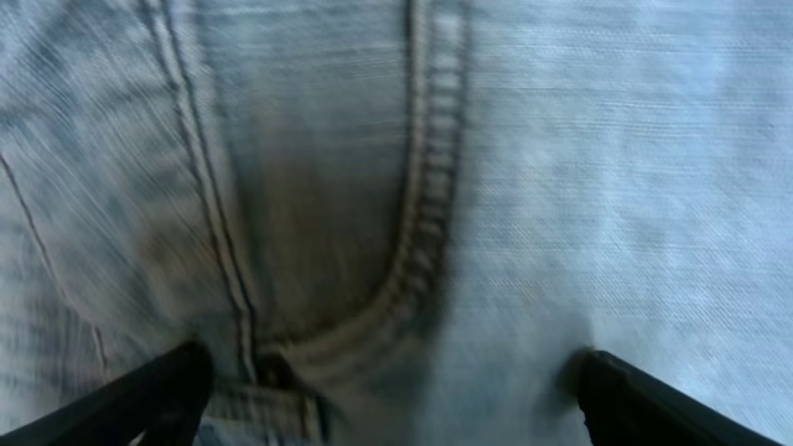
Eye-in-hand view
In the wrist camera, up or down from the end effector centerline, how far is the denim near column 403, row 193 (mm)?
In the tool frame, the up-or-down offset from the tool line to the denim near column 403, row 193 is 37 millimetres up.
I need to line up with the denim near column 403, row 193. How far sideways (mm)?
To line the gripper up with the denim near column 403, row 193, it needs to move 2 millimetres to the right.
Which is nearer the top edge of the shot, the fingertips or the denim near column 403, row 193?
The denim near column 403, row 193 is closer to the top edge than the fingertips.
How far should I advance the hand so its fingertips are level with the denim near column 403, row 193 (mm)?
The forward distance from the fingertips along the gripper's pointing direction to the denim near column 403, row 193 is 16 millimetres.
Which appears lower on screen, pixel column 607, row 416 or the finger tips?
In the image, pixel column 607, row 416 appears lower than the finger tips.
